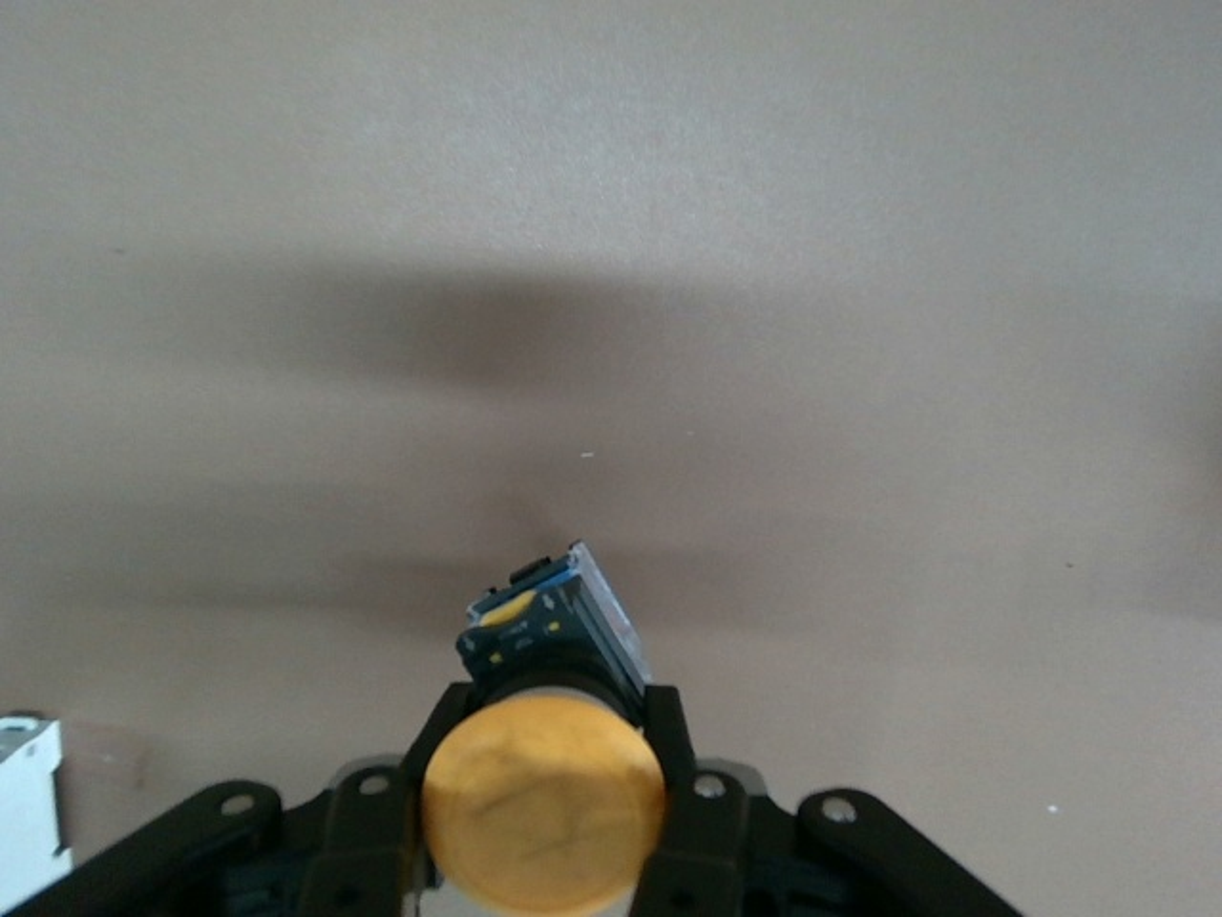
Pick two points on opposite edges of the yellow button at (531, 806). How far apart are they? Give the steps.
Physical size ≈ 3.9 cm
Endpoints: (422, 806), (663, 806)
Size in the image = 663 - 422 = 241 px
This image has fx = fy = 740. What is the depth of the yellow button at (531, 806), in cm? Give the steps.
Distance = focal length · physical size / size in the image = 740 · 3.9 / 241 = 12.0 cm
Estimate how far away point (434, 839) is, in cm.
11.8
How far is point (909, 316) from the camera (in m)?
0.231
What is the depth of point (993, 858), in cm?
29.4
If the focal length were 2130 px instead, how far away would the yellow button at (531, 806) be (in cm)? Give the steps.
Distance = focal length · physical size / size in the image = 2130 · 3.9 / 241 = 34.5 cm
